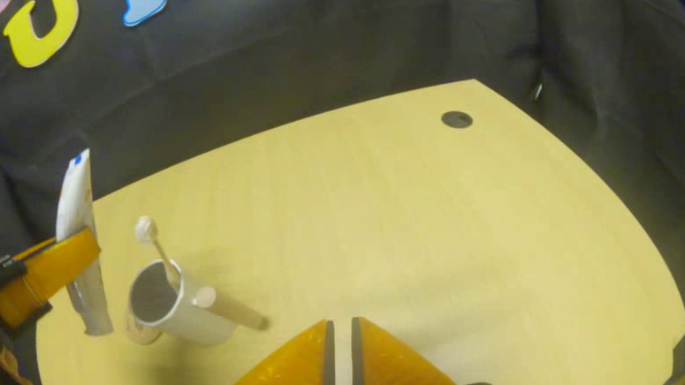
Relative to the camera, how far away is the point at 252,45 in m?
0.477

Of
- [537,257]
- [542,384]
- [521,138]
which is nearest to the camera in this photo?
[542,384]

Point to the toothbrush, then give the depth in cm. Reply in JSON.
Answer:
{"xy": [151, 237], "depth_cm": 16.8}

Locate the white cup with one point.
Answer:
[173, 308]

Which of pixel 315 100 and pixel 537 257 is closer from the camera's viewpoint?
pixel 537 257

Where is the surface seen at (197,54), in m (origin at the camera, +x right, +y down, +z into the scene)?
(-0.276, -0.320, 0.463)

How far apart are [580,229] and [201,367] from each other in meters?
0.490

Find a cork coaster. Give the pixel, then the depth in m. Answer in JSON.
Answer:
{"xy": [136, 335], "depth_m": 0.278}

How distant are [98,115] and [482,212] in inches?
31.85

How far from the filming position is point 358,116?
0.549 m

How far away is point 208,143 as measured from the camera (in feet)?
1.977

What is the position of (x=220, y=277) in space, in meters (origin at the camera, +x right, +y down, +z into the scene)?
(-0.153, 0.119, 0.329)

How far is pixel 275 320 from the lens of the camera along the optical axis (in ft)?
0.888

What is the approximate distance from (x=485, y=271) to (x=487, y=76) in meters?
0.576

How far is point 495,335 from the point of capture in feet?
0.704

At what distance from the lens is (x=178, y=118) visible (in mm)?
551

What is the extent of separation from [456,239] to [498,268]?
0.061m

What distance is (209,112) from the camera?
21.87 inches

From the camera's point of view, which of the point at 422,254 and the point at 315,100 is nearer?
the point at 422,254

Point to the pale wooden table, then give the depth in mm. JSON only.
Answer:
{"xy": [444, 250], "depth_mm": 299}

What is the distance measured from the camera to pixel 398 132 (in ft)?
1.580
